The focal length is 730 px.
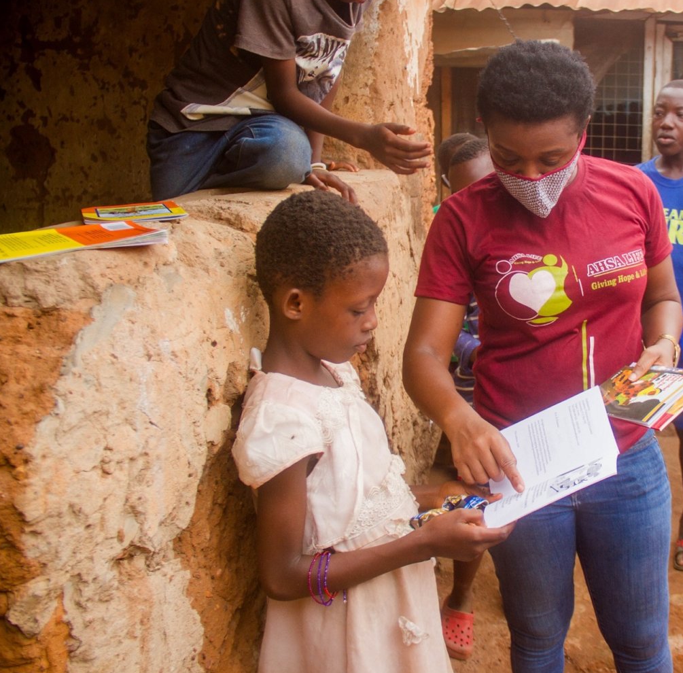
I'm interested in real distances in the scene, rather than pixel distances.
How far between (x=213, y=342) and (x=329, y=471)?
351mm

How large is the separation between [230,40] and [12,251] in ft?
4.82

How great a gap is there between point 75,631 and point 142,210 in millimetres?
960

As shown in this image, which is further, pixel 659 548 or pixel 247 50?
pixel 247 50

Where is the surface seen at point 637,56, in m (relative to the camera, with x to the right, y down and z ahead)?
(2.95, -2.79, 7.21)

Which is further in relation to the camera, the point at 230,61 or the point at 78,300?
the point at 230,61

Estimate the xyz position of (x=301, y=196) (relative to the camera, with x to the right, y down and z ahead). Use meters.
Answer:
(-0.09, -0.30, 1.55)

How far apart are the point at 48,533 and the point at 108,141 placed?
10.1 feet

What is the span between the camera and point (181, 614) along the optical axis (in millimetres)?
1411

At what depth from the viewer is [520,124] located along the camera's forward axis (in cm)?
156

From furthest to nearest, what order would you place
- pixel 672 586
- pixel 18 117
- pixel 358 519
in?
1. pixel 18 117
2. pixel 672 586
3. pixel 358 519

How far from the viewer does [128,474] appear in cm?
123

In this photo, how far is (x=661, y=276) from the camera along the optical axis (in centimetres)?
183

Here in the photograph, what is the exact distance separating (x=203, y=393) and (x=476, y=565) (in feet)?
5.87

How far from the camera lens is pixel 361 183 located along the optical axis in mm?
2696

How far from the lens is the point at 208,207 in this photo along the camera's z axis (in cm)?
182

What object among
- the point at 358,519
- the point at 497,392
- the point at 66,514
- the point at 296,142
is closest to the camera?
the point at 66,514

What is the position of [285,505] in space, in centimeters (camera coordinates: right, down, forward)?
(-11, 32, 138)

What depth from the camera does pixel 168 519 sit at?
1362 mm

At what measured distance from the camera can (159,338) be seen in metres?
1.29

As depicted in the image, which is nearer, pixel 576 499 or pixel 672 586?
pixel 576 499

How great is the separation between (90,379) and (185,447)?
12.0 inches

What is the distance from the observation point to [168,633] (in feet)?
4.49
